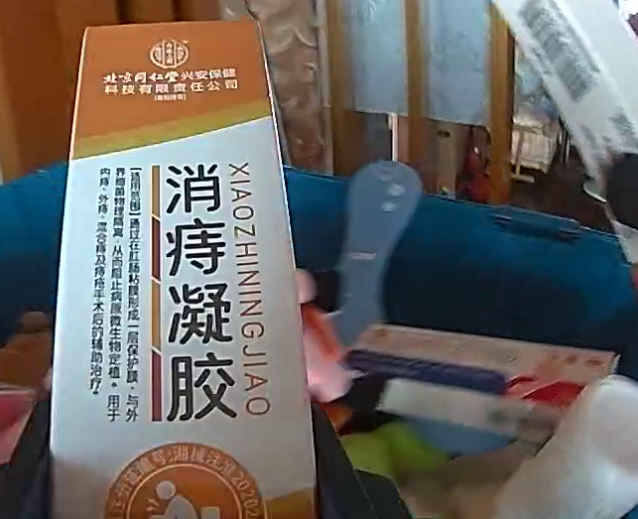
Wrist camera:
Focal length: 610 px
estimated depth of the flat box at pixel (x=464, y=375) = 10.5 inches
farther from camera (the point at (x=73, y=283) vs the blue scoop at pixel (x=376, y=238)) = the blue scoop at pixel (x=376, y=238)
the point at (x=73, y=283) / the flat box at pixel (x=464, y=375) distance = 7.9 inches
